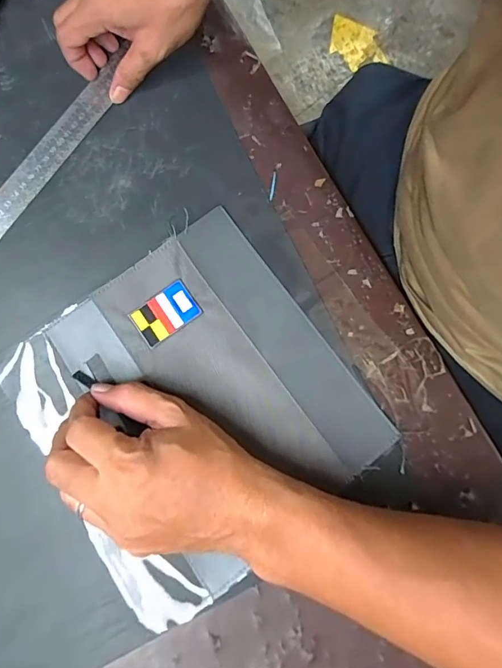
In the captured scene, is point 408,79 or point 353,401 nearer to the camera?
point 353,401

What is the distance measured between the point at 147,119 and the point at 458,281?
0.28m

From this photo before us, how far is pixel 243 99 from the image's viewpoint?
35.9 centimetres

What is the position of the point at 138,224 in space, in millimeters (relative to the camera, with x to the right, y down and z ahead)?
(-94, -93, 342)

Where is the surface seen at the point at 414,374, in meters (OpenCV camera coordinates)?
(0.120, 0.022, 0.387)

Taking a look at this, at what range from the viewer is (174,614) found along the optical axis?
13.65 inches

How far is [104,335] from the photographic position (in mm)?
334

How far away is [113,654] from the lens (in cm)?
34.3

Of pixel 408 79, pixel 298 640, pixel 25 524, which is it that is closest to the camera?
pixel 25 524

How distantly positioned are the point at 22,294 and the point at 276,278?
203 millimetres

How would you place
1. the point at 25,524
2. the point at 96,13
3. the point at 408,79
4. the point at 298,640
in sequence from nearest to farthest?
the point at 96,13
the point at 25,524
the point at 298,640
the point at 408,79

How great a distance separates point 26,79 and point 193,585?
16.51 inches

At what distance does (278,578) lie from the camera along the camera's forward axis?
30.6cm

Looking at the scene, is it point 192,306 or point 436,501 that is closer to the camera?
point 192,306

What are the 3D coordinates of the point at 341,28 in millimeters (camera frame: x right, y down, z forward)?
(278, -935, 1222)

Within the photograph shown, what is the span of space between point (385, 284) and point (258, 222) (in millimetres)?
115

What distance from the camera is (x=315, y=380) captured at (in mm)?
367

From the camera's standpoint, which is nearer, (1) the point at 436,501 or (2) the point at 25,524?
(2) the point at 25,524

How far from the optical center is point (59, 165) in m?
0.33

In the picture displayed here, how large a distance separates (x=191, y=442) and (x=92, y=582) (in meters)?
0.14

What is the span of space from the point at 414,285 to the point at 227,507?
0.898ft

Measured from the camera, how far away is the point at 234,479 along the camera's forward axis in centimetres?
29.4

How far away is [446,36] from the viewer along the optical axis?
1246 millimetres
